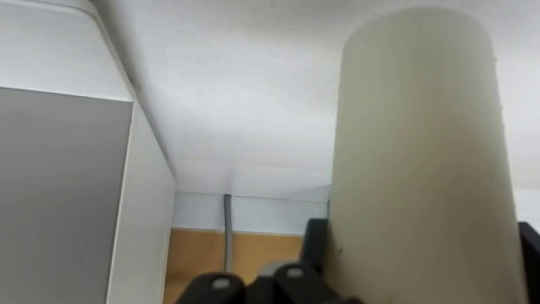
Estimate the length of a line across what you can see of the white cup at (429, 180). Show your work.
Actual size ~ 6.1 cm
Edge pixels: (331, 194), (508, 170)
Size in the image = sqrt((508 - 331)**2 + (194 - 170)**2) = 179 px
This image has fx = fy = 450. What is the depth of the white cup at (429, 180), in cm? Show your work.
Depth = focal length * actual size / size in the image = 450 * 6.1 / 179 = 15.3 cm
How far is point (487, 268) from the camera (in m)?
0.132
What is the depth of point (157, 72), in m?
0.307
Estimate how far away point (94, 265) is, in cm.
27.4
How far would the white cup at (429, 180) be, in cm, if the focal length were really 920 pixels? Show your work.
Depth = focal length * actual size / size in the image = 920 * 6.1 / 179 = 31.4 cm
